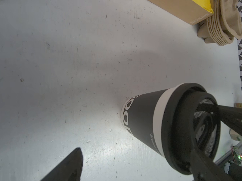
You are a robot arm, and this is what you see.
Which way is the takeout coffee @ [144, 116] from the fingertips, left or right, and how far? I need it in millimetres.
Right by 13 millimetres
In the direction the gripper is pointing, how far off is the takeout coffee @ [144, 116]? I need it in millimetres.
49 millimetres
